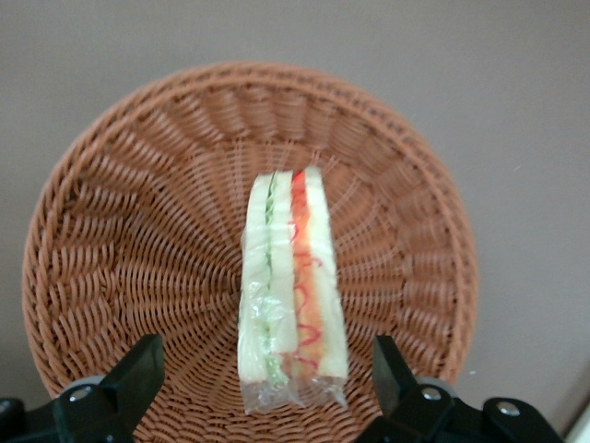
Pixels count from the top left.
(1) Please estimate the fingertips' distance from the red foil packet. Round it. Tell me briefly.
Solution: I don't see the red foil packet anywhere in the frame.
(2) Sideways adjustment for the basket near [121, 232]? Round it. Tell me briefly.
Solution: Approximately 5in to the left.
